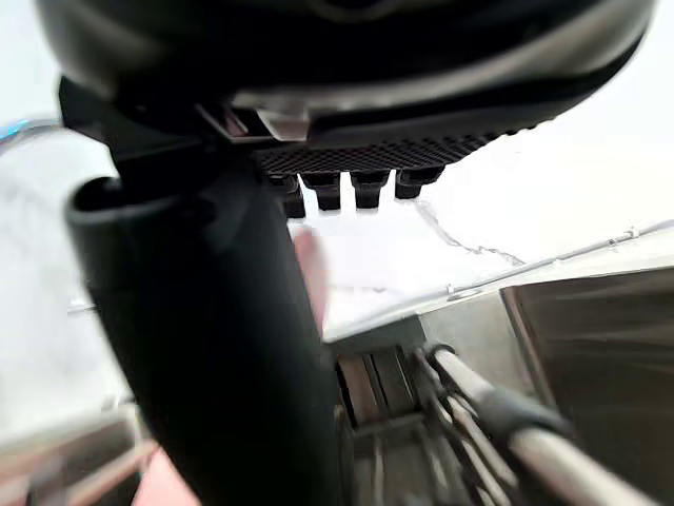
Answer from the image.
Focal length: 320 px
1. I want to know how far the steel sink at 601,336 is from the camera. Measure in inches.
Approximately 5.0 in
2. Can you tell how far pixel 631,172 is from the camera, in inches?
Approximately 15.5 in
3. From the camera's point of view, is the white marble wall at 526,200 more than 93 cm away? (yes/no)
No
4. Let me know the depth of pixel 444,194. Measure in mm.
Approximately 417 mm
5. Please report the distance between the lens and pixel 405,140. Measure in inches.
Approximately 2.4 in
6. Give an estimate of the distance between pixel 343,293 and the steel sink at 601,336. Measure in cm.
Approximately 30.5 cm
